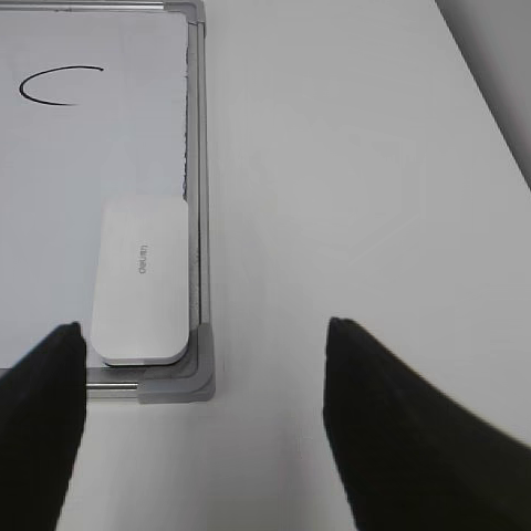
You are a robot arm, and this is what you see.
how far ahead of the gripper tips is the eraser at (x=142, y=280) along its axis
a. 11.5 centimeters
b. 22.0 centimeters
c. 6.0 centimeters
b
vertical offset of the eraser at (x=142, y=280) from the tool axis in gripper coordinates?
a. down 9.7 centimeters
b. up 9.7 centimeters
a
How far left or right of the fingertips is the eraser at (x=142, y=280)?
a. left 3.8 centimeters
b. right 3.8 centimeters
a
